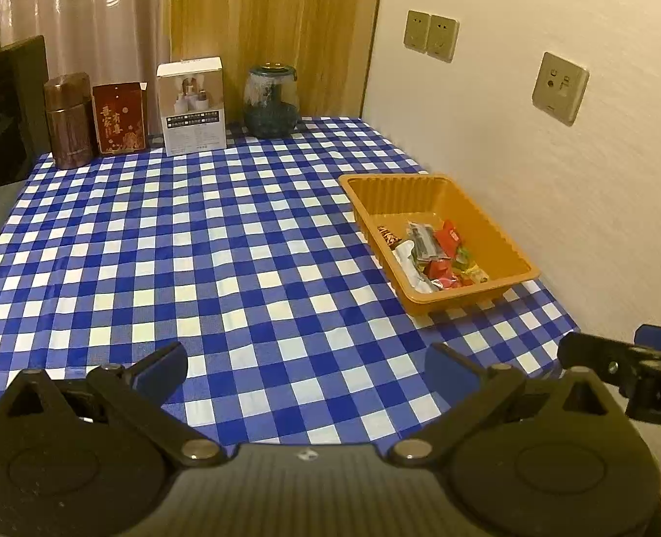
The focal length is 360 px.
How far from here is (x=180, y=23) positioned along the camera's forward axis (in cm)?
60.5

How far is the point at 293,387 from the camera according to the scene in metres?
0.351

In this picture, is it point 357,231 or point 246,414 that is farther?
point 357,231

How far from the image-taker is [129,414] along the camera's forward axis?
0.067m

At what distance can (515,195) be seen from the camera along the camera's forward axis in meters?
0.545

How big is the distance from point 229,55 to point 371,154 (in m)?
0.399

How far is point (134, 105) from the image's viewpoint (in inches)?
23.79

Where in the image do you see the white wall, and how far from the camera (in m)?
[560,144], 0.438 m

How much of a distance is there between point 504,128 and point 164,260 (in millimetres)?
573

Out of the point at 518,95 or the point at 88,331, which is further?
the point at 518,95

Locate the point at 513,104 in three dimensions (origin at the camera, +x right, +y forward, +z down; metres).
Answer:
(0.305, 0.498, -0.263)

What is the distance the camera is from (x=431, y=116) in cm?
69.3

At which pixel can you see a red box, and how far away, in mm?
(119,117), 606 mm

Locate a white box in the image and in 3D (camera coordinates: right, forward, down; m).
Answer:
[192, 105], at (-0.268, 0.631, -0.322)

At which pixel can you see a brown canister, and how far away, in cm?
(68, 119), 54.3 cm

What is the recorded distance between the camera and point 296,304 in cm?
43.5

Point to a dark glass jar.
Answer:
(271, 102)

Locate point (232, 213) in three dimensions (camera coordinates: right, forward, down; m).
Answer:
(-0.155, 0.557, -0.086)

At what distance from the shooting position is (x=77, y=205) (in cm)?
52.2

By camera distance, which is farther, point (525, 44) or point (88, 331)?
point (525, 44)

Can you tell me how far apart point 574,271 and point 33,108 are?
124.3 centimetres

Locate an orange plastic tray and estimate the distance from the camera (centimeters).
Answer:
[502,241], 48.9 centimeters

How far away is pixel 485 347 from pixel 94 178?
72.8 centimetres
